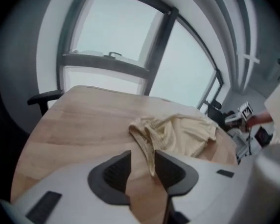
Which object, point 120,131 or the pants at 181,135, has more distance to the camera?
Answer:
The pants at 181,135
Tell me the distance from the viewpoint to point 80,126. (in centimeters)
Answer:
15.9 cm
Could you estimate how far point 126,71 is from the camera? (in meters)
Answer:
0.680 m
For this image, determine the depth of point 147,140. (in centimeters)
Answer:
17.4 cm
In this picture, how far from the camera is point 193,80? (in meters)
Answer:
1.129 m
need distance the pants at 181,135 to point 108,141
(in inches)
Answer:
8.8 in
